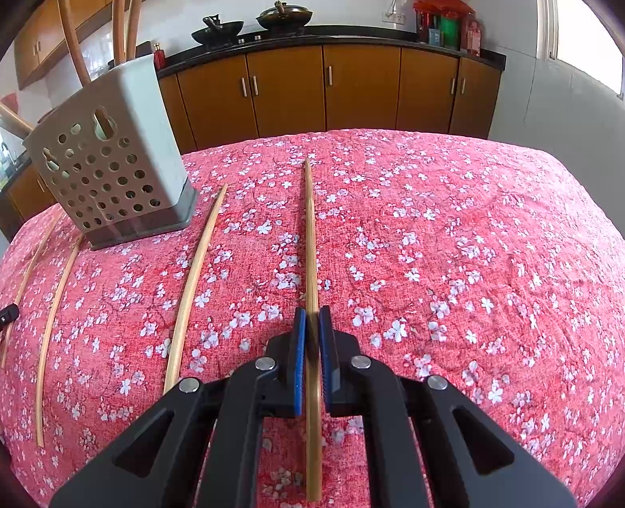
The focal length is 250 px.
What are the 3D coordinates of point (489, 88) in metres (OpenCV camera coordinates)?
(1.105, -1.031, 0.972)

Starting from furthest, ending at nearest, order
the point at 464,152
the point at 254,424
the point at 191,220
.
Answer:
the point at 464,152 > the point at 191,220 > the point at 254,424

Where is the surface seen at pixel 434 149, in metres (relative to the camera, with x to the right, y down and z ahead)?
(0.149, -0.127, 0.256)

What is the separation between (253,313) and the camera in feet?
0.428

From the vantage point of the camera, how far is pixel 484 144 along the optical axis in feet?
0.929

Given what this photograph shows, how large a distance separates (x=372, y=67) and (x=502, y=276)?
1.277m

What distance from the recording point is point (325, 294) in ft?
0.448

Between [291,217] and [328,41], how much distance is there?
1.193m

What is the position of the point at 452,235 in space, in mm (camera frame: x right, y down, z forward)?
(103, -13, 161)

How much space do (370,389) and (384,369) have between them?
11mm

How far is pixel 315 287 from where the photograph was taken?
13.6 cm

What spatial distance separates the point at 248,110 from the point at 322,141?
1.085 meters

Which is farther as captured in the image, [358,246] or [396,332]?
[358,246]

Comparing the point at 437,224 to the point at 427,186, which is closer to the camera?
the point at 437,224

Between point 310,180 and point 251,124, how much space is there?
1184 millimetres

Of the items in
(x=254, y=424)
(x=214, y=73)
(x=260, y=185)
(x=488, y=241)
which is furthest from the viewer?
(x=214, y=73)

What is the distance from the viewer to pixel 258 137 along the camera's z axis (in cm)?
122.4

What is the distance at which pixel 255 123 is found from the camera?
1.157m

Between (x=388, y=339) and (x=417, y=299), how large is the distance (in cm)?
3.0

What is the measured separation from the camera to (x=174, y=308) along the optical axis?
13.4 centimetres

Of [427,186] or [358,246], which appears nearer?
[358,246]

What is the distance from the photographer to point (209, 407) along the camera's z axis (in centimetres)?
6.2

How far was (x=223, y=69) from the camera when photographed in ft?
2.955
